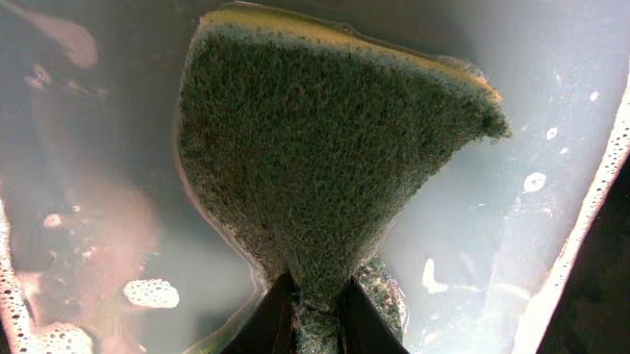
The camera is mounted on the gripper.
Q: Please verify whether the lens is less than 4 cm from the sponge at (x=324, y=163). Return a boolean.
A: false
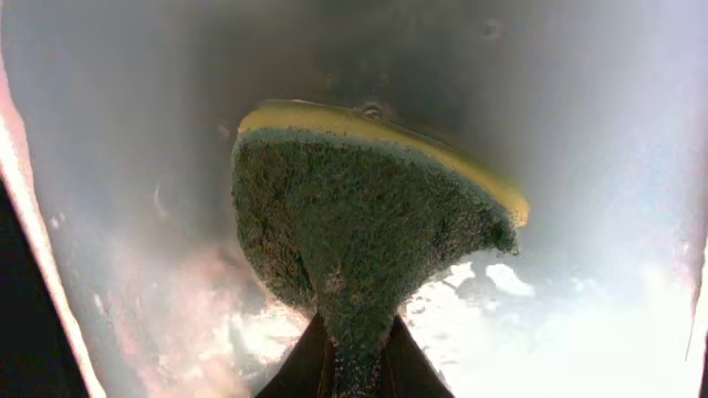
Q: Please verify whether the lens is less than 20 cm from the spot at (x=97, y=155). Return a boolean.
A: true
